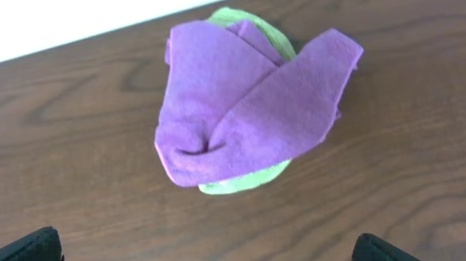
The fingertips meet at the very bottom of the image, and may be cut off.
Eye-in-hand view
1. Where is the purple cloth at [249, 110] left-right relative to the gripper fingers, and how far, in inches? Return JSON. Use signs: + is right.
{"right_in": 1.6}
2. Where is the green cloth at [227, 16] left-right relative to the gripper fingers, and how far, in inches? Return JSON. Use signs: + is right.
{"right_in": 1.0}
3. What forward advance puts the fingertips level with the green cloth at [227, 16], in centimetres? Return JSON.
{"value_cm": 33.9}
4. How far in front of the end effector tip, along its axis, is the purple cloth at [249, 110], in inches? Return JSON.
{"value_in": 8.0}
